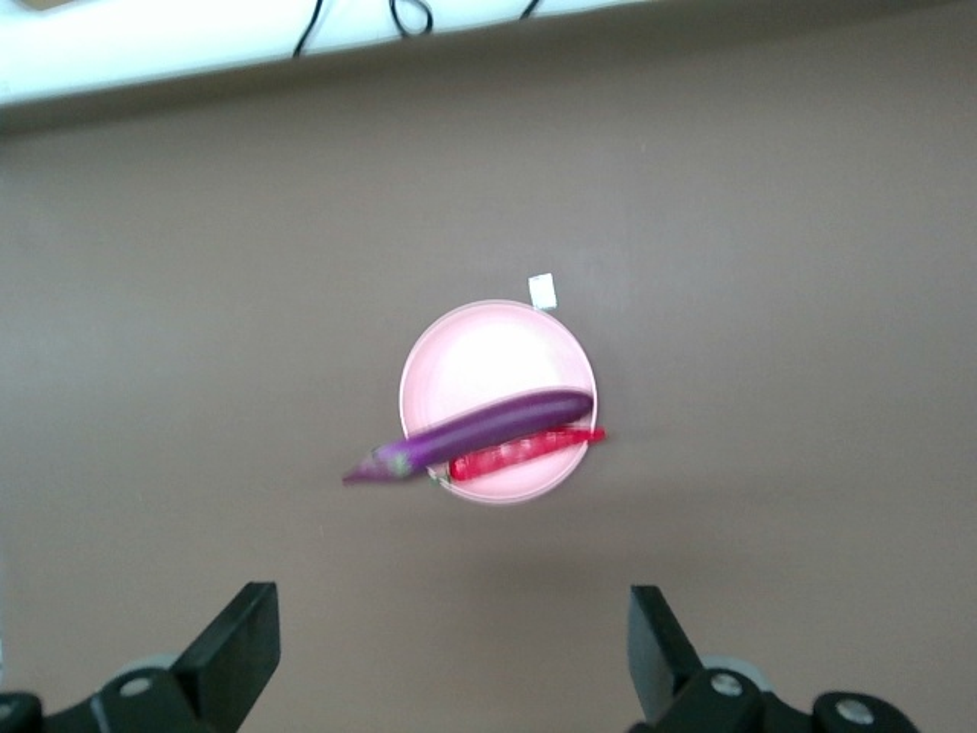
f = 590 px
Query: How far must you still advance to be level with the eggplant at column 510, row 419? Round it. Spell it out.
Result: sixteen inches
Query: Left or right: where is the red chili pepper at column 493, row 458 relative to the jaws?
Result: right
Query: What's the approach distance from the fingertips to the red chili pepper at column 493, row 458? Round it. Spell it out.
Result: seventeen inches
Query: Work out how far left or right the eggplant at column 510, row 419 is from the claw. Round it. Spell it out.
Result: right: one inch
